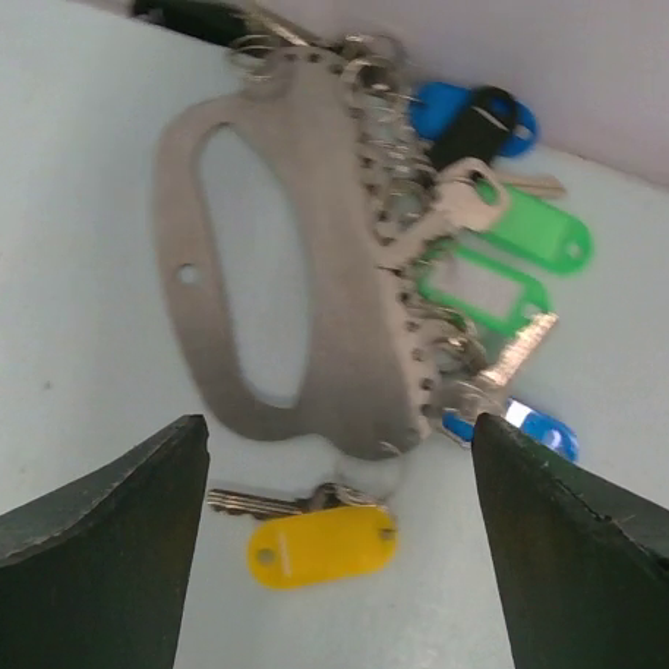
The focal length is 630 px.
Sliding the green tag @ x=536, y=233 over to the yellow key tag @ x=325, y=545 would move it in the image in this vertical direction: down.
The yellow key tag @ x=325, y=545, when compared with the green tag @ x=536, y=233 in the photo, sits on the left.
